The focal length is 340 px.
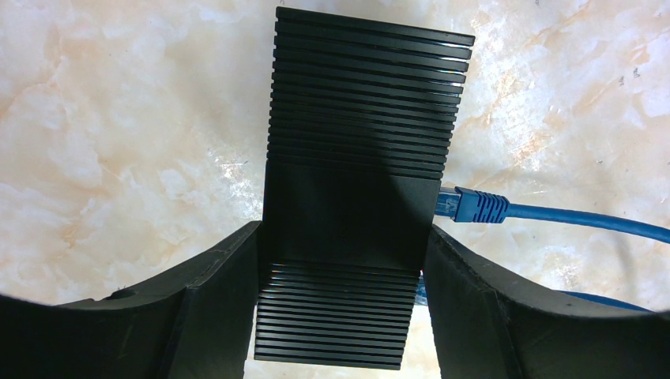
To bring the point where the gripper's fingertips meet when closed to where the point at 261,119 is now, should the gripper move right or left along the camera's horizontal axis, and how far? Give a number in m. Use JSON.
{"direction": "left", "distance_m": 0.040}

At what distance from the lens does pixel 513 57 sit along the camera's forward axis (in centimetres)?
16.2

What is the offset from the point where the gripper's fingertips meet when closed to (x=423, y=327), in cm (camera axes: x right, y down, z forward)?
(5.2, 6.8, 6.6)

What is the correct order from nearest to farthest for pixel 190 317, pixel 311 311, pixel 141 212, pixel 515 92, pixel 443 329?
pixel 190 317 < pixel 443 329 < pixel 311 311 < pixel 515 92 < pixel 141 212

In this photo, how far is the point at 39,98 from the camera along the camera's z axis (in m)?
0.171

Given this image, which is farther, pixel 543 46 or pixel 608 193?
pixel 608 193

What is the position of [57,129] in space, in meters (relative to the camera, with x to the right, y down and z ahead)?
(-0.148, -0.031, 0.176)

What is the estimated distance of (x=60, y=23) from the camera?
6.27 inches

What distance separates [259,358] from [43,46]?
18.0cm

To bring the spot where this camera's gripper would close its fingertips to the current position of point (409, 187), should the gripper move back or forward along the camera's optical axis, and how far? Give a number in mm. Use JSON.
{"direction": "back", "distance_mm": 24}

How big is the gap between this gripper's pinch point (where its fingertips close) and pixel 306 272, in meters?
0.024

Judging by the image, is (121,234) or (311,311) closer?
(311,311)

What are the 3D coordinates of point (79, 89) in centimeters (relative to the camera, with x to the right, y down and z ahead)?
(-13.1, -5.0, 16.9)

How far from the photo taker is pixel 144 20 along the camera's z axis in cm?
15.9

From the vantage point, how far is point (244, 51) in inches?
6.40

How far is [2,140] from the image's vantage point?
178mm

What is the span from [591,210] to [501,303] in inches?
6.00

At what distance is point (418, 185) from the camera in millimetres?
125

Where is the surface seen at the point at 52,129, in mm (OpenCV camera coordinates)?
(-150, -31, 176)

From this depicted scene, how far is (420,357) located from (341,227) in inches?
5.65

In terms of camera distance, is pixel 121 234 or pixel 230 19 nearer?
pixel 230 19

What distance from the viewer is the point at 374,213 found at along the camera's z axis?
12.8 cm

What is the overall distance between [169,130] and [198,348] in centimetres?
12.9

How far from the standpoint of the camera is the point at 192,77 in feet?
0.547

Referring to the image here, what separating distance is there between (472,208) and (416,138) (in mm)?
42

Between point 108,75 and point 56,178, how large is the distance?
6.7 centimetres

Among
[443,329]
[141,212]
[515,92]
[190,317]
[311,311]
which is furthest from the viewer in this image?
[141,212]
